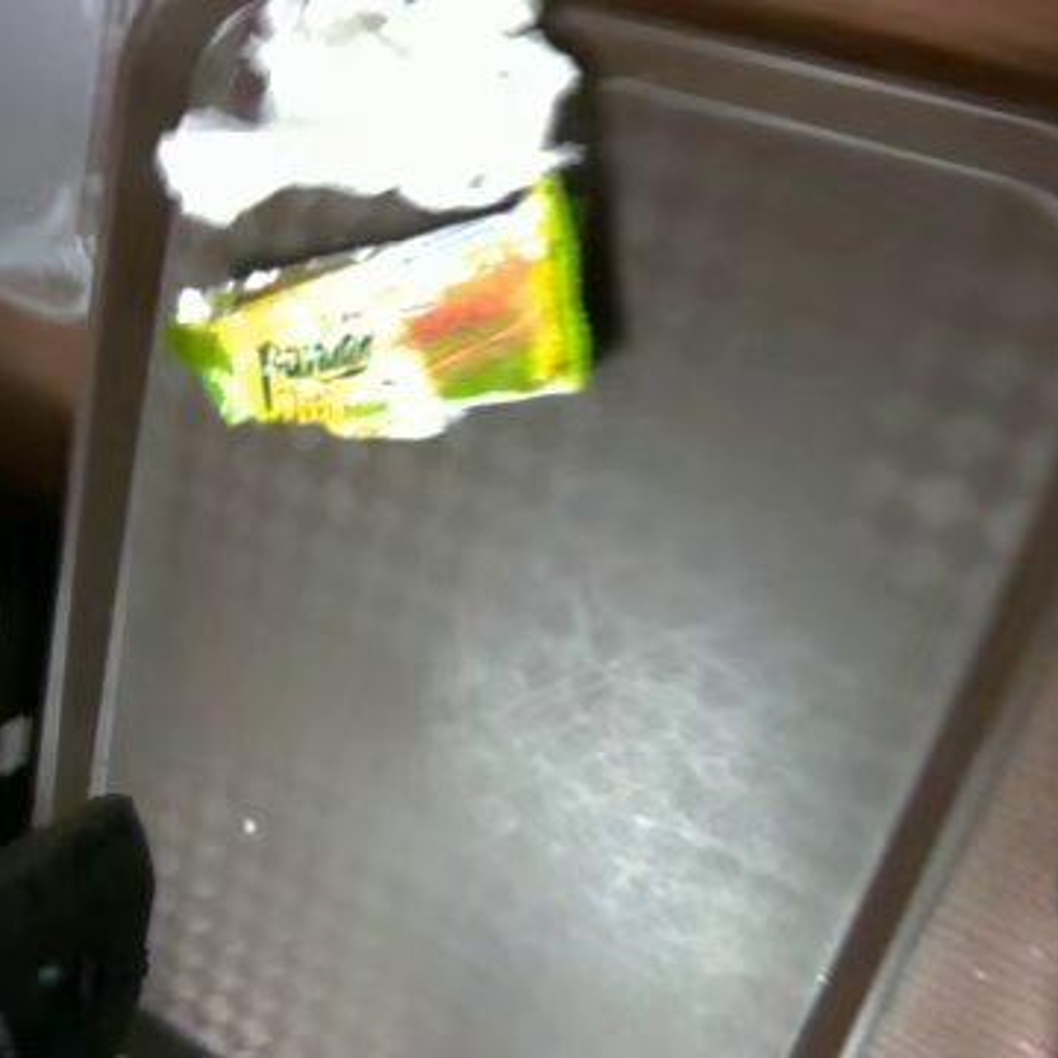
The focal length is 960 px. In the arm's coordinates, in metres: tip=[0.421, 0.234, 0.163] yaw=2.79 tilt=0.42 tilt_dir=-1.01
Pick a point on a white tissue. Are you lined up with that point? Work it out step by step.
White tissue: at (421, 86)
Where the gripper would land: (810, 551)
Offset right in the image ≈ -0.108 m
Offset up in the image ≈ 0.122 m
Image right, in the arm's axes = (cos(yaw), sin(yaw)) = (cos(2.79), sin(2.79)) = (-0.939, 0.344)
Image up, in the arm's axes = (-sin(yaw), cos(yaw)) = (-0.344, -0.939)
Move = offset right × image right + offset up × image up = -0.108 × (-0.939, 0.344) + 0.122 × (-0.344, -0.939) = (0.059, -0.152) m
Target = tip + move = (0.421, 0.234) + (0.059, -0.152) = (0.480, 0.082) m
Length of the move = √(0.059² + (-0.152)²) = 0.163 m
Lined up (within 0.02 m)? 0.163 ≥ 0.02, so no
